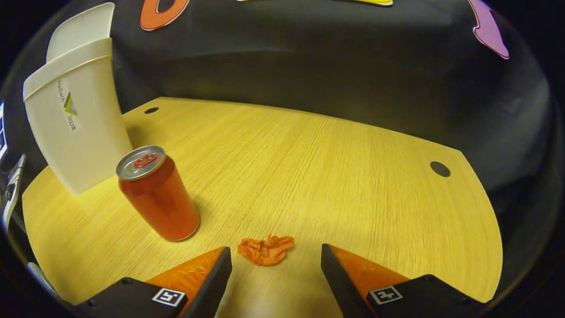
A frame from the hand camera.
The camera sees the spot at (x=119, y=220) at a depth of 0.188 metres.
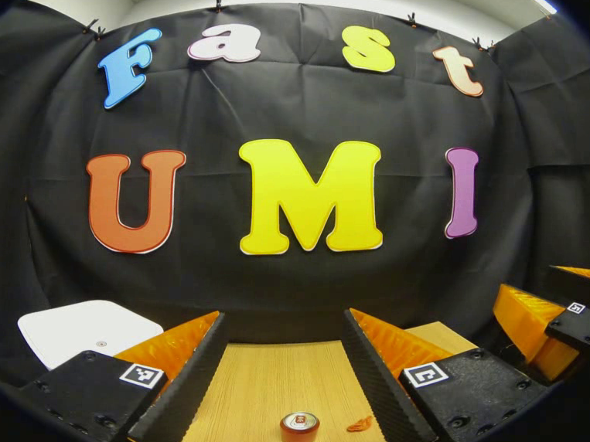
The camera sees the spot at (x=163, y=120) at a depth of 0.546 metres.
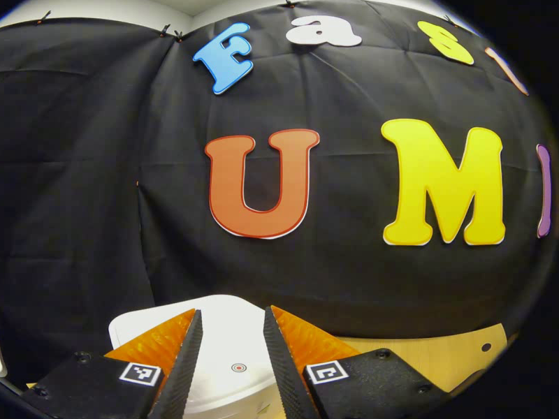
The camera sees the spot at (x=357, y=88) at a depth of 0.450 metres.
